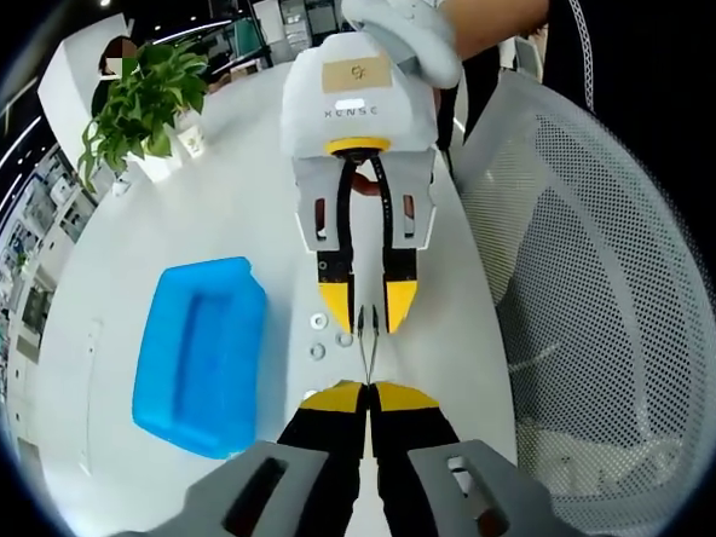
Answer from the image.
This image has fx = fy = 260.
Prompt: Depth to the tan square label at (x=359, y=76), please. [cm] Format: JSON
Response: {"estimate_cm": 7.3}

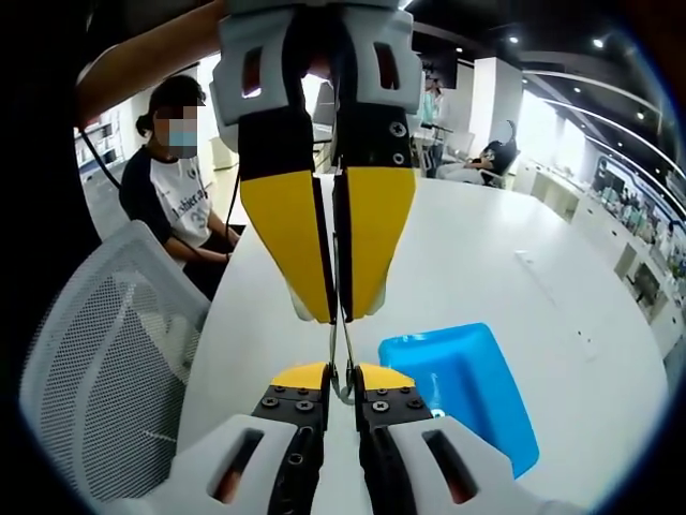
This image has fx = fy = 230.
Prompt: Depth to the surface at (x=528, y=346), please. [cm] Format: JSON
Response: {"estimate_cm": 22.3}

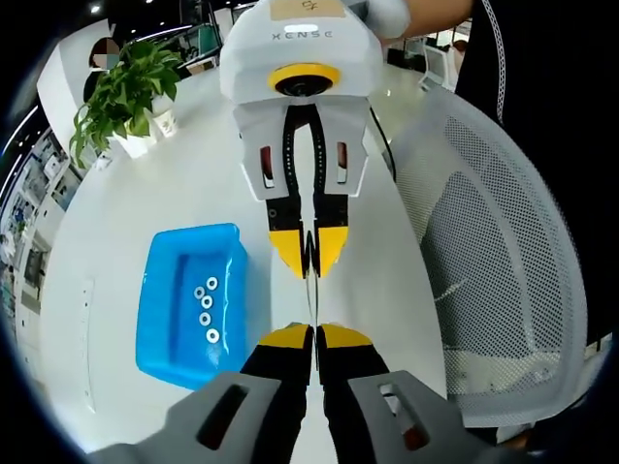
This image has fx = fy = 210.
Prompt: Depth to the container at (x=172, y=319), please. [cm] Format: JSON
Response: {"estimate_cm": 19.3}

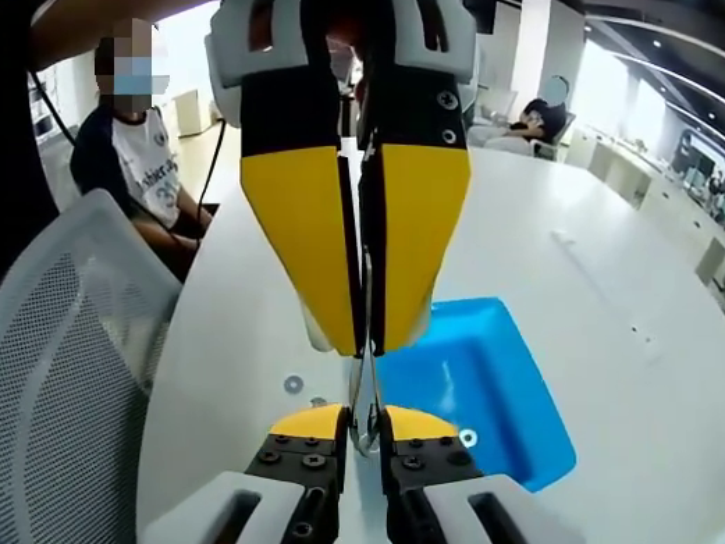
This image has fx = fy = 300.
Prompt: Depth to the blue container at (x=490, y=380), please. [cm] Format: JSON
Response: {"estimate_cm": 23.5}

